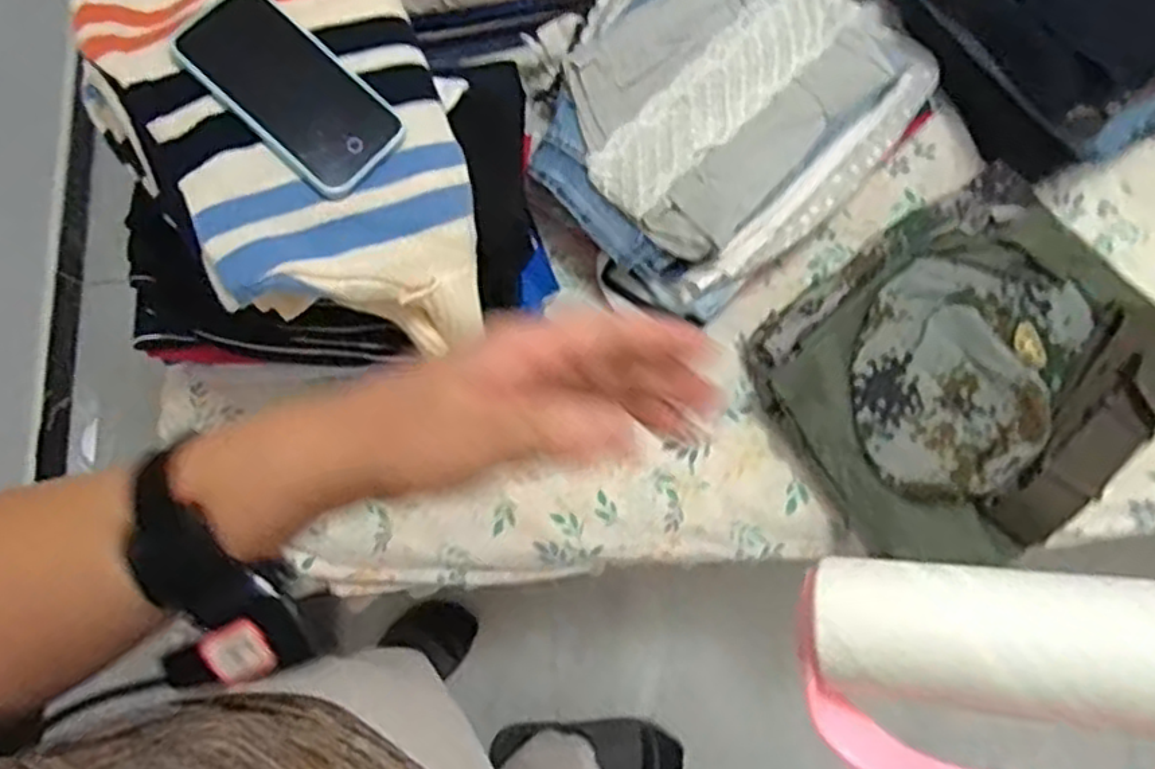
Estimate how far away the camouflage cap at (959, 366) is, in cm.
78.7
